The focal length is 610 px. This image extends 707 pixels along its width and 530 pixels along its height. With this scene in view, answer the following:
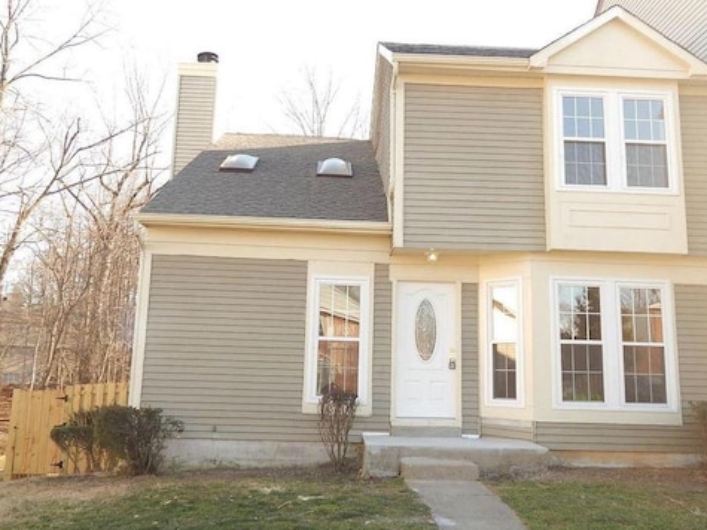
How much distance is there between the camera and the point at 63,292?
59.5 ft

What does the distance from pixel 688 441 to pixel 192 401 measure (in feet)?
22.1

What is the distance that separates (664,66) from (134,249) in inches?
626

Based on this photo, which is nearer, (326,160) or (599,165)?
(599,165)

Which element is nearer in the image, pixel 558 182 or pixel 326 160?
pixel 558 182

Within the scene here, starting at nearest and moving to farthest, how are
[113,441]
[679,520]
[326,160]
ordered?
[679,520], [113,441], [326,160]

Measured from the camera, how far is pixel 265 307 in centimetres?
890

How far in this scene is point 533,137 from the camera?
8.78 meters

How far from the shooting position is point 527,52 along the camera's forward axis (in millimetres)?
8924

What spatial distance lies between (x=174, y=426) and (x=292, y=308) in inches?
88.7

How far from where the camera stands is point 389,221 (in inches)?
354

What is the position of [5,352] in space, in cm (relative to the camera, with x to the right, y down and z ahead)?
(-1187, 296, 2081)

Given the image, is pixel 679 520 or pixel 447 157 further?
pixel 447 157

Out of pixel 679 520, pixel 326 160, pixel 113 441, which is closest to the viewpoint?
pixel 679 520

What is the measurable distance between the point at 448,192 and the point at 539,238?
1396mm

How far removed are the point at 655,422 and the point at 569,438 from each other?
1.19 m

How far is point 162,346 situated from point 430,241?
4.05 m

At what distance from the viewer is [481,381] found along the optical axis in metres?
8.90

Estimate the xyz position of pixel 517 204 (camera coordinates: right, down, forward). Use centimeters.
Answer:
(229, -85, 862)

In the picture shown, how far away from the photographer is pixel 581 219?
27.8ft

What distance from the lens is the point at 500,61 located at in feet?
28.2

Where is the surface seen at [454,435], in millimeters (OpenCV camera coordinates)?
(1420, 2391, 8773)

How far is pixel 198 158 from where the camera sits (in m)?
11.3
